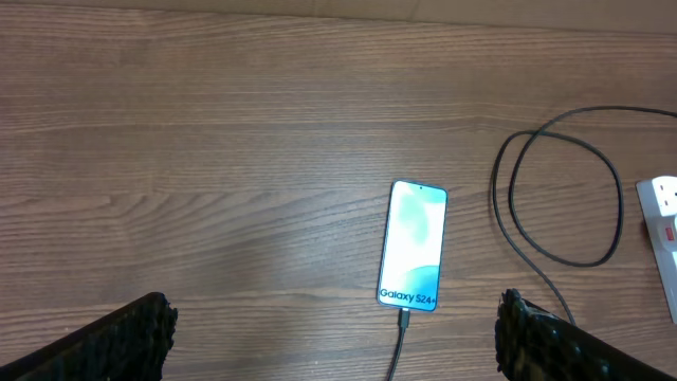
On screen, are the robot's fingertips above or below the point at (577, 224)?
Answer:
below
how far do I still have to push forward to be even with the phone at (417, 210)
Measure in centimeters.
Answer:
31.9 cm
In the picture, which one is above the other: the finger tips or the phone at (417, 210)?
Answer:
the phone at (417, 210)
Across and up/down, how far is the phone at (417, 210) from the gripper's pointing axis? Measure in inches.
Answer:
4.0 in to the right / 5.8 in down
